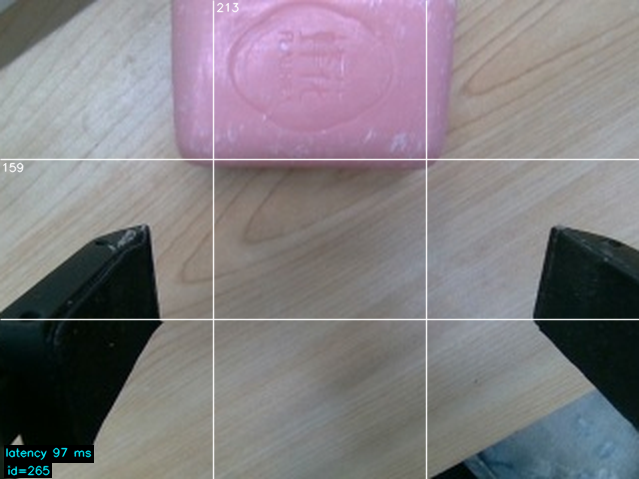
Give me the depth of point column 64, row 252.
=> about 153 millimetres
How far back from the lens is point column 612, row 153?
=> about 152 millimetres
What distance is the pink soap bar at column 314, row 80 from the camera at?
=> about 114 millimetres
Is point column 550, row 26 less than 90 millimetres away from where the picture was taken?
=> no
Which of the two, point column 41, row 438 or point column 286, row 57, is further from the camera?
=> point column 286, row 57
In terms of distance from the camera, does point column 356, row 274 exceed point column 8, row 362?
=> yes
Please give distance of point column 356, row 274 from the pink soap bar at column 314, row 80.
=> about 73 millimetres
